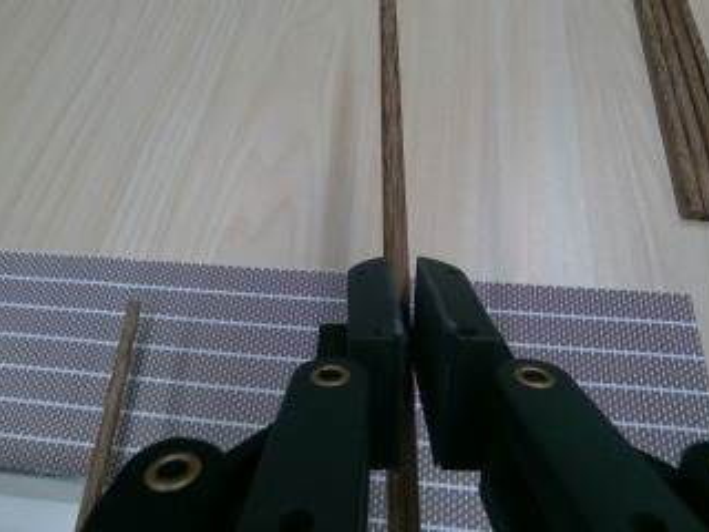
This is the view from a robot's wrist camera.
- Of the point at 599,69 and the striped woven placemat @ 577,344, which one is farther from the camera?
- The point at 599,69
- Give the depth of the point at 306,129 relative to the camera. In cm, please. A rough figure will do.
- 24 centimetres
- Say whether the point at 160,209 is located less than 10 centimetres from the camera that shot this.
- No
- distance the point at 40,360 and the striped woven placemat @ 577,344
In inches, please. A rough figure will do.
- 8 inches
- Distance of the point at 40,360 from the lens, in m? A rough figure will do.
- 0.19 metres
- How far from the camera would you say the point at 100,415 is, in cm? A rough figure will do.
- 18 centimetres
